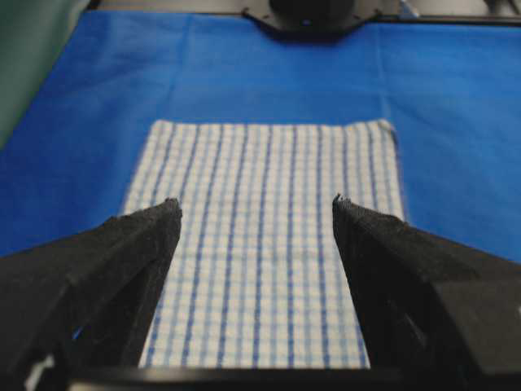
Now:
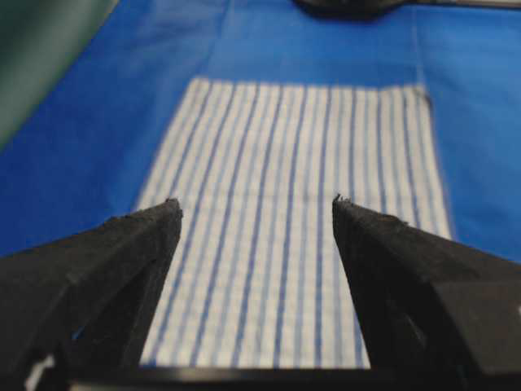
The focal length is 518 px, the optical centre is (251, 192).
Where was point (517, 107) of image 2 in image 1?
[481, 138]
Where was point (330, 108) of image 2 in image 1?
[296, 148]
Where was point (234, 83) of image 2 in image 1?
[198, 122]
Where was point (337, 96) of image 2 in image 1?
[302, 133]
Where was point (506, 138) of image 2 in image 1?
[471, 175]
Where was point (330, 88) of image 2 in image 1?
[295, 124]
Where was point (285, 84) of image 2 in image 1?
[249, 121]
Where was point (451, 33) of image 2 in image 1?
[414, 55]
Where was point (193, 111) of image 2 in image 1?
[156, 157]
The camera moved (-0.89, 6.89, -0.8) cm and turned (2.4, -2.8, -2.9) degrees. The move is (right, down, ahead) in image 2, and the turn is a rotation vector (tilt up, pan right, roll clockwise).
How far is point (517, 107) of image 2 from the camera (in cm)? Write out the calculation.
Match in image 1: (481, 138)
Lens distortion: small
Without the rotation = (481, 138) rotated by (-2.4, 2.8, 2.9) degrees = (513, 171)
Disparity in y = 171 - 107 = 64 px
Pixels from centre = 171 - 192 = -21 px
Depth = (focal length · move down - pixels from centre · move ahead) / disparity = (518 · 6.89 - (-21) · (-0.8)) / 64 = (3569.02 - 16.8) / 64 = 3552.22 / 64 = 55.5 cm
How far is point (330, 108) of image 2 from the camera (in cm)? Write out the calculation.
Match in image 1: (296, 148)
Lens distortion: small
Without the rotation = (296, 148) rotated by (-2.4, 2.8, 2.9) degrees = (323, 173)
Disparity in y = 173 - 108 = 65 px
Pixels from centre = 173 - 192 = -19 px
Depth = (focal length · move down - pixels from centre · move ahead) / disparity = (518 · 6.89 - (-19) · (-0.8)) / 65 = (3569.02 - 15.2) / 65 = 3553.82 / 65 = 54.7 cm
